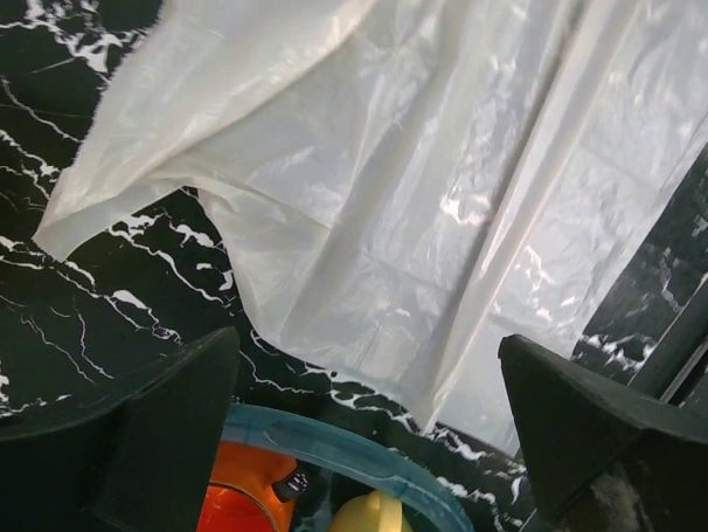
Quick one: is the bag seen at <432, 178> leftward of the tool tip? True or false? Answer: false
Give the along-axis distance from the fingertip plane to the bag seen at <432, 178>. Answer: Close to 18.8 cm.
